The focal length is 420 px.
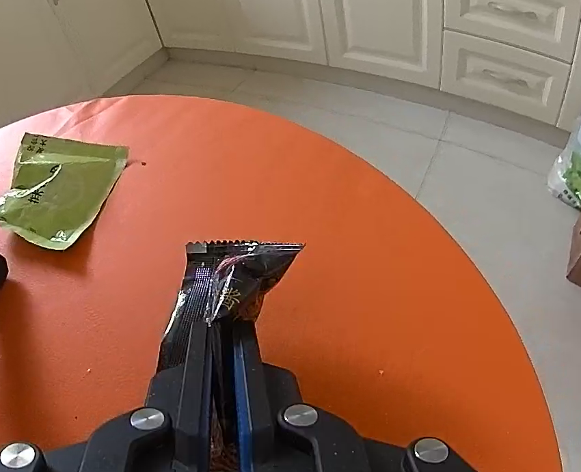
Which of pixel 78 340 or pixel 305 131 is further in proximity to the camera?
pixel 305 131

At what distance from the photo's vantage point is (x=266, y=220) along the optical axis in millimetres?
194

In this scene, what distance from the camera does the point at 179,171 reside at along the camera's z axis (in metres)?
0.223

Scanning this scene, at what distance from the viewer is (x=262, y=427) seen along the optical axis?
0.076m

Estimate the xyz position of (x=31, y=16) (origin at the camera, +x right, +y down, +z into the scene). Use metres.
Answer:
(-0.869, -0.774, 1.114)

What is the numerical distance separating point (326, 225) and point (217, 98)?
1454 mm

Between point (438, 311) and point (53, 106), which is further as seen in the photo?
point (53, 106)

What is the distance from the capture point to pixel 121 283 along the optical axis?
0.181 metres

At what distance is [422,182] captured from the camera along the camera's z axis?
1.147 metres

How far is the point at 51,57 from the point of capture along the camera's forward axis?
1.258 meters

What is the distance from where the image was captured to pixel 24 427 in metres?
0.138

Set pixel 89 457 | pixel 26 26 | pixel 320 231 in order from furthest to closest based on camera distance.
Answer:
pixel 26 26, pixel 320 231, pixel 89 457

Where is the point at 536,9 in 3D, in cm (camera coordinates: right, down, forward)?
(69.9, -58.7, 87.7)

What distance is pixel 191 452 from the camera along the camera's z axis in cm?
7.1

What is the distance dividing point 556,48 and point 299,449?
4.165ft

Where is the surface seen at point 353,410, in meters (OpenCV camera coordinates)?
(0.023, 0.060, 0.137)

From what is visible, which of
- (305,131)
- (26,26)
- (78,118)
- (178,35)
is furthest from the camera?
(178,35)

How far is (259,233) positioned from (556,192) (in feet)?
3.849

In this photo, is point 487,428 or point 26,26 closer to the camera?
point 487,428

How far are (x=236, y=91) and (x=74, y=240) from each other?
1449mm

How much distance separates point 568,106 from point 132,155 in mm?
1279

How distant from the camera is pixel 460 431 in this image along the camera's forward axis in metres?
0.127

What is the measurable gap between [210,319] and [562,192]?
122.3cm
